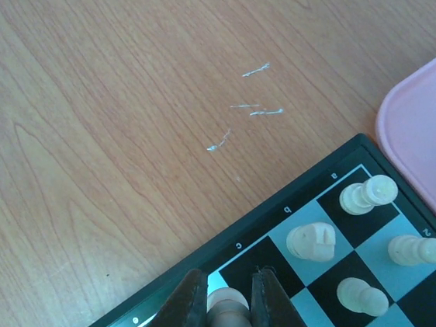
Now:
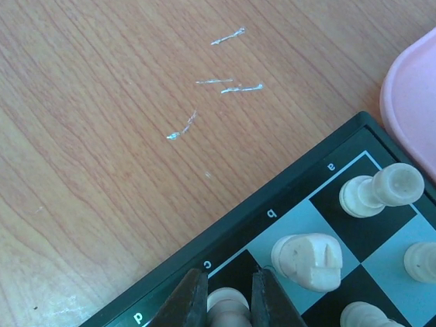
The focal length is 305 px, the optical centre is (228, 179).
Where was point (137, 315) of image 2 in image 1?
hidden
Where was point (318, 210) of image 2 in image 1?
[323, 208]
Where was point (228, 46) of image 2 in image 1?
[256, 77]
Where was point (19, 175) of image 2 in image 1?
[94, 175]
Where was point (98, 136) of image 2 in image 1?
[154, 147]
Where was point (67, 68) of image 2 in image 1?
[131, 93]
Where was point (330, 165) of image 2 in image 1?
[333, 174]
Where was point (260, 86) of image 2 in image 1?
[280, 110]
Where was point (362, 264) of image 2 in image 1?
[355, 250]
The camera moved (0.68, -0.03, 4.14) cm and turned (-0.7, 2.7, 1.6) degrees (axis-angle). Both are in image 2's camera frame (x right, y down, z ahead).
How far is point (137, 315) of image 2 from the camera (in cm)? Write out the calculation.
Match in image 1: hidden, so can't triangulate
Depth by eye ≈ 11.2 cm
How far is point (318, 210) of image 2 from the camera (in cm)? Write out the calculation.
Match in image 1: (323, 208)
Lens distortion: small
Without the rotation = (323, 208) rotated by (0.7, -2.7, -1.6) degrees = (308, 201)
Parallax in x = 308 − 318 = -10 px
Pixels from centre = 308 − 228 = 80 px
Depth = (focal length × move right − pixels from centre × move ahead) ÷ parallax = (305 × 0.68 − 80 × 4.14) ÷ (-10) = (207.4 − 331.2) ÷ (-10) = -123.8 ÷ (-10) = 12.4 cm
